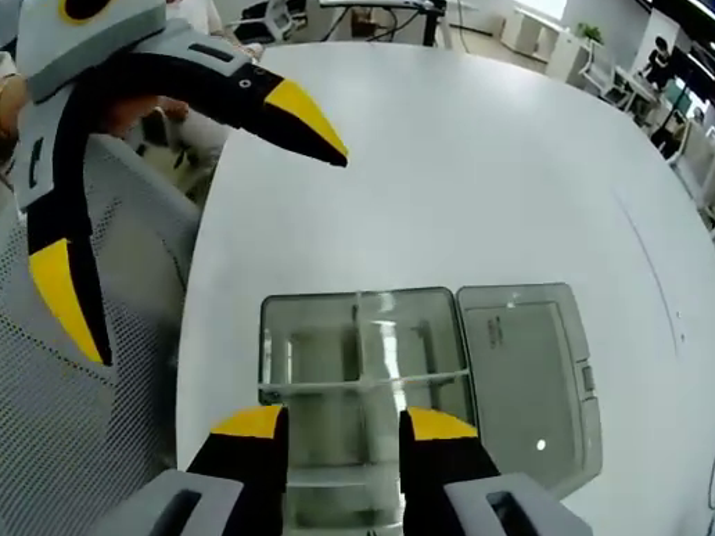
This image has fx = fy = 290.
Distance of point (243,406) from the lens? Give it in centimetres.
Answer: 17.6 centimeters
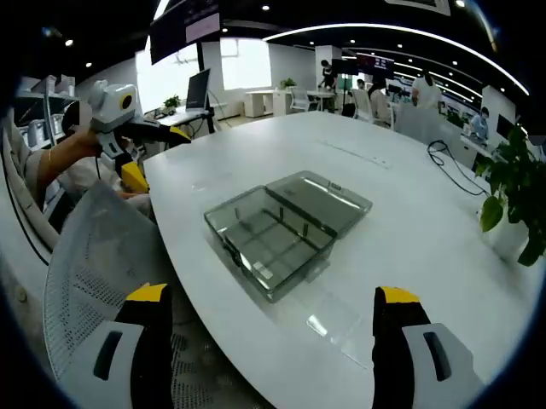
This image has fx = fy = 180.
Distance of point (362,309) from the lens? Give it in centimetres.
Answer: 17.8 centimeters
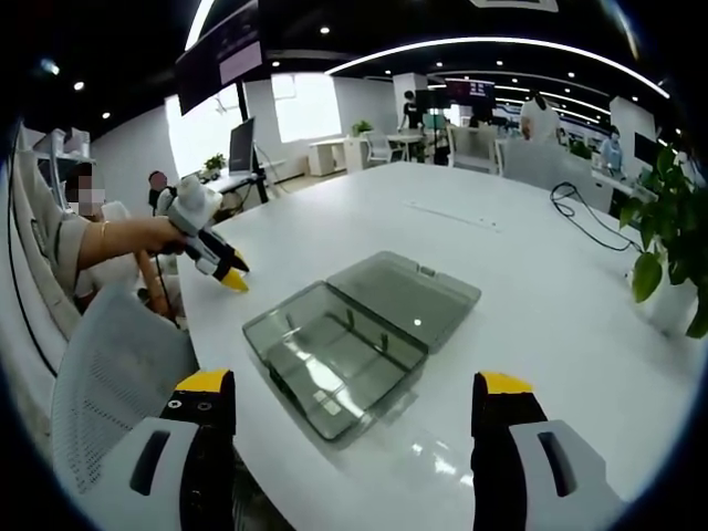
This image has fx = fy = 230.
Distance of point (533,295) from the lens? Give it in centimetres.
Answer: 27.1 centimeters
